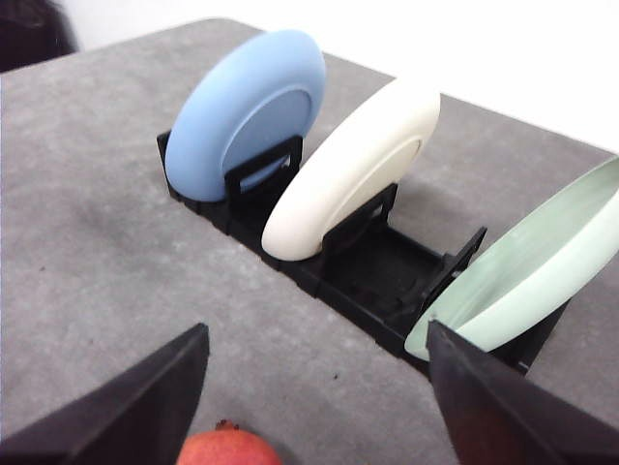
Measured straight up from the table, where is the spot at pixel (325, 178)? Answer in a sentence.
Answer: Its height is 14.8 cm.
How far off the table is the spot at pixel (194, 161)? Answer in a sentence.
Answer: Its height is 10.6 cm.
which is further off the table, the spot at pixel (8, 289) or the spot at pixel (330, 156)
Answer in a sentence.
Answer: The spot at pixel (330, 156) is higher.
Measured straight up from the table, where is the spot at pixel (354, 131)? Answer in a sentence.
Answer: It's 17.6 cm up.
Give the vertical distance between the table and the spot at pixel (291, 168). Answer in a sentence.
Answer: Its height is 3.3 cm.
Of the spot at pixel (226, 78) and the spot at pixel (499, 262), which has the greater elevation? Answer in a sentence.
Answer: It's the spot at pixel (226, 78).
